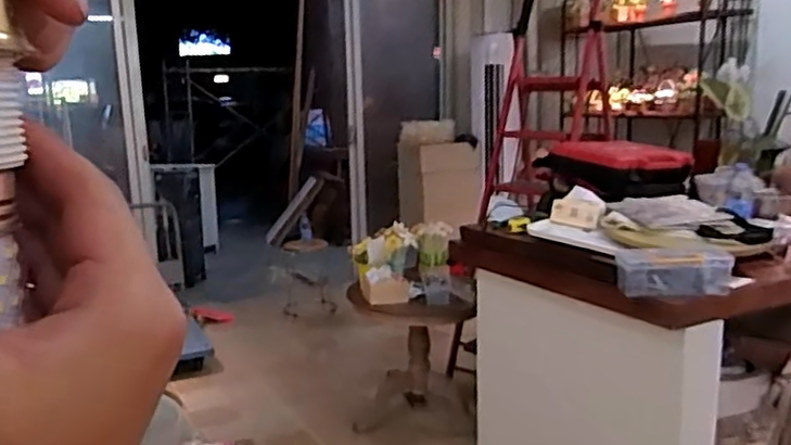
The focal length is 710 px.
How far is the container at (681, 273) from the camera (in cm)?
167.8
